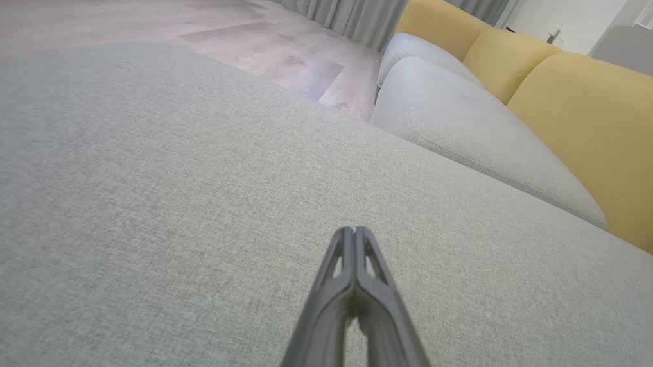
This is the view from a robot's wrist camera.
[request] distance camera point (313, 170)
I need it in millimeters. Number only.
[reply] 275
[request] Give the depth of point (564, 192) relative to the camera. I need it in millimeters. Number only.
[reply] 652
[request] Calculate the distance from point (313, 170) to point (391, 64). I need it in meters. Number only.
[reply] 1.576
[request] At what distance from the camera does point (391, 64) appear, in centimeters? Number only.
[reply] 168.3
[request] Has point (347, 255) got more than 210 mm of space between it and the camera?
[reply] No.
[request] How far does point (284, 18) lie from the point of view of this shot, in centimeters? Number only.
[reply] 295.7
